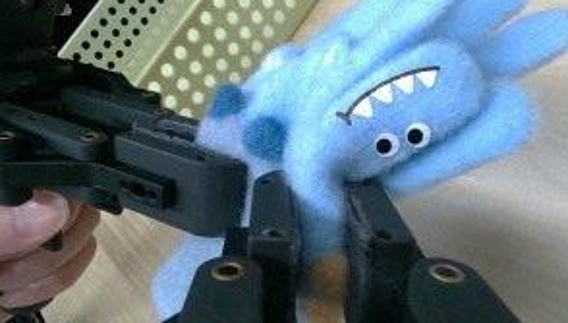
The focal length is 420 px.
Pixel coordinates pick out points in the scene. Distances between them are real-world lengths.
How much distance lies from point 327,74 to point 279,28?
0.825ft

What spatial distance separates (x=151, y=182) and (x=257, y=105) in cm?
3.9

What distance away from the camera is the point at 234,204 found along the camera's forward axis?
0.12 metres

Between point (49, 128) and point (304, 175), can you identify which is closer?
point (304, 175)

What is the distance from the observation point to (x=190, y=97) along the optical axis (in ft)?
0.98

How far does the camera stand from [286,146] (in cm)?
10.0

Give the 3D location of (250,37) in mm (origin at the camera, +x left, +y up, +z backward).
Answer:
(26, 93, -316)

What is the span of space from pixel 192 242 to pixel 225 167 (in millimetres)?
26

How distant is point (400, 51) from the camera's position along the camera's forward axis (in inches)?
3.59

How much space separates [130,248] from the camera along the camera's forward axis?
0.33m

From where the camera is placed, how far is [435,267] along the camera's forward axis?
6.7cm

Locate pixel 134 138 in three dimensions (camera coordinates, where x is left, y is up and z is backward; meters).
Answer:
(0.045, 0.007, -0.126)

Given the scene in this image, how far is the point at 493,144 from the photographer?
0.273ft

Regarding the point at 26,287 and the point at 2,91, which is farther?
the point at 26,287

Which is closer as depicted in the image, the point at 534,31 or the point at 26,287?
the point at 534,31

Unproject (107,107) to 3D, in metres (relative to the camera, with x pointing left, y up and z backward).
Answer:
(0.069, 0.021, -0.161)

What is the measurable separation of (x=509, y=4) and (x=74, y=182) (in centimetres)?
12.3

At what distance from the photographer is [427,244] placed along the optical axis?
19.6 centimetres

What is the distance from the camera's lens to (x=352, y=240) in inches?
3.24

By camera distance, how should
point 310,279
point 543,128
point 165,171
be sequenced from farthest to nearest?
point 543,128 → point 165,171 → point 310,279

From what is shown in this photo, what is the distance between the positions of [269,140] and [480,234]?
0.13m

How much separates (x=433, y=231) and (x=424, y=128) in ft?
0.41

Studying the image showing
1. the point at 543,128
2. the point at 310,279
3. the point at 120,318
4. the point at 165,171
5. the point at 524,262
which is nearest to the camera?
the point at 310,279
